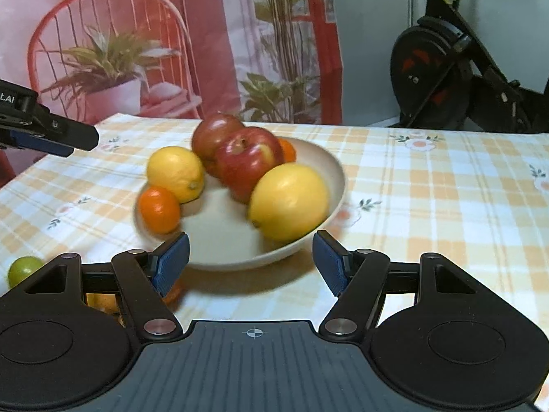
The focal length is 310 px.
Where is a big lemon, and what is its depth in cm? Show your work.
Position in the image: (289, 202)
Edges: (258, 229), (319, 175)
Size in the image = √((319 − 258)² + (229 − 175)²) = 81 px
Real size ≈ 5.8 cm
Depth = focal length × real size / size in the image = 310 × 5.8 / 81 = 22.2 cm
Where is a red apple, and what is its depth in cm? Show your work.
Position in the image: (252, 150)
Edges: (224, 184), (270, 132)
Size in the image = √((270 − 224)² + (184 − 132)²) = 69 px
Real size ≈ 6.0 cm
Depth = focal length × real size / size in the image = 310 × 6.0 / 69 = 27.0 cm
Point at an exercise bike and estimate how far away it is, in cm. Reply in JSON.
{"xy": [438, 91], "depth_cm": 106.0}
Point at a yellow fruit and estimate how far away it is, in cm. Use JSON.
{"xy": [174, 169], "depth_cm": 27.3}
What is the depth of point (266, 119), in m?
0.914
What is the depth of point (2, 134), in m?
0.188
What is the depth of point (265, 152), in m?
0.252
